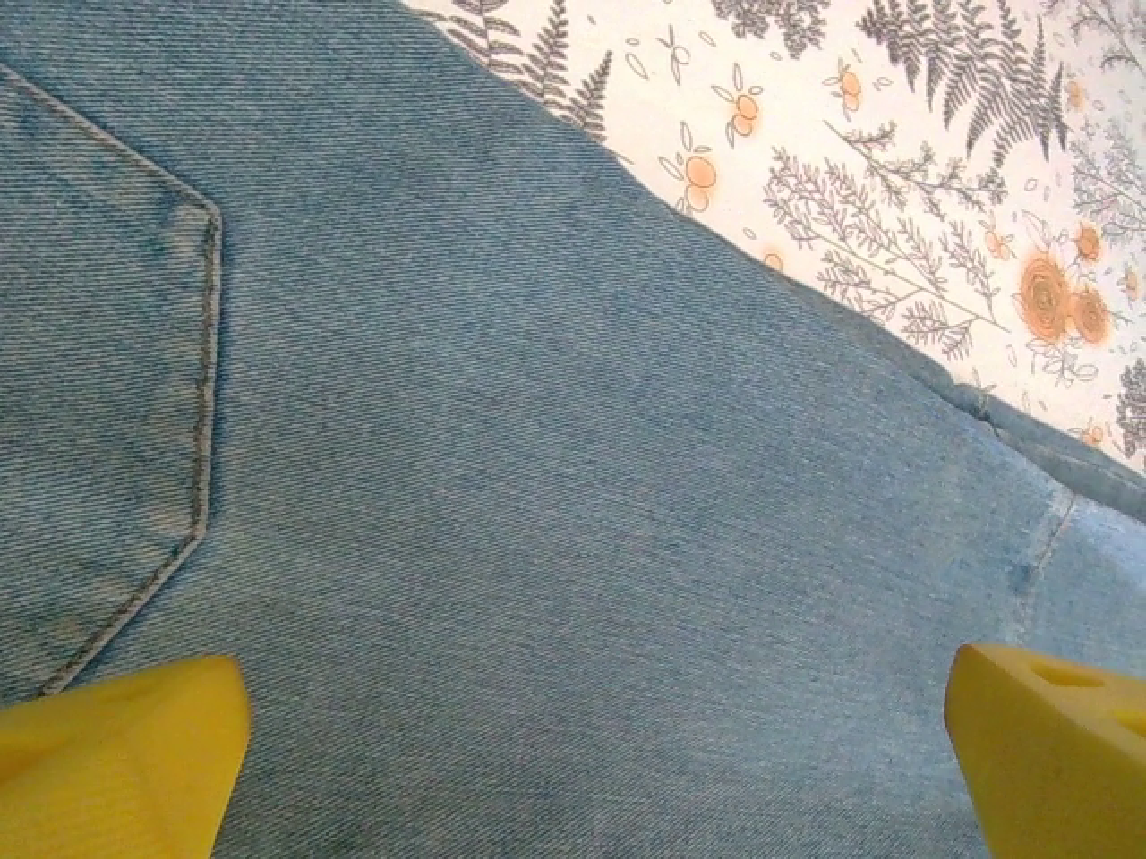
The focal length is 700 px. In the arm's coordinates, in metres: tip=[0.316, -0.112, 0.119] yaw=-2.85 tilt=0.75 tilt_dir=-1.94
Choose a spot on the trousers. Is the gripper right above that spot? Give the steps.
Trousers: pixel (538, 448)
Spot straight below the gripper: (417, 611)
Error right in the picture ≈ 0.031 m
Error up in the picture ≈ 0.040 m
Picture right, in the arm's axes = (cos(yaw), sin(yaw)) = (cos(-2.85), sin(-2.85)) = (-0.958, -0.287)
Picture up, in the arm's axes = (-sin(yaw), cos(yaw)) = (0.287, -0.958)
Move = error right * picture right + error up * picture up = 0.031 * (-0.958, -0.287) + 0.040 * (0.287, -0.958) = (-0.018, -0.047) m
Goal = tip + move = (0.316, -0.112) + (-0.018, -0.047) = (0.298, -0.159) m
Distance to move = sqrt((-0.018)^2 + (-0.047)^2) = 0.050 m
Lined up (within 0.02 m)? 0.050 >= 0.02, so no
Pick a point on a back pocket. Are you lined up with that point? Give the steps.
Back pocket: pixel (90, 412)
Spot straight below the gripper: (417, 611)
Error right in the picture ≈ -0.067 m
Error up in the picture ≈ 0.044 m
Picture right, in the arm's axes = (cos(yaw), sin(yaw)) = (cos(-2.85), sin(-2.85)) = (-0.958, -0.287)
Picture up, in the arm's axes = (-sin(yaw), cos(yaw)) = (0.287, -0.958)
Move = error right * picture right + error up * picture up = -0.067 * (-0.958, -0.287) + 0.044 * (0.287, -0.958) = (0.077, -0.023) m
Goal = tip + move = (0.316, -0.112) + (0.077, -0.023) = (0.393, -0.135) m
Distance to move = sqrt(0.077^2 + (-0.023)^2) = 0.080 m
Lined up (within 0.02 m)? 0.080 >= 0.02, so no
